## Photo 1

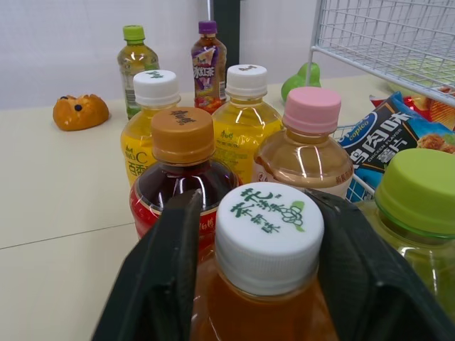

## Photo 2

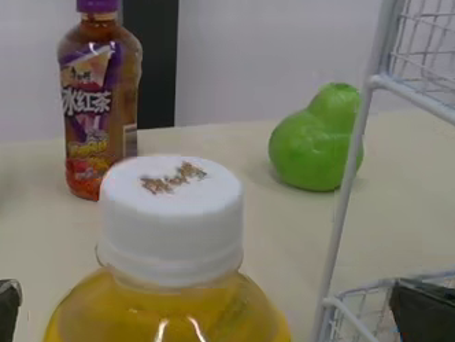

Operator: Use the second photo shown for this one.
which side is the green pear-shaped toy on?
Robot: Right
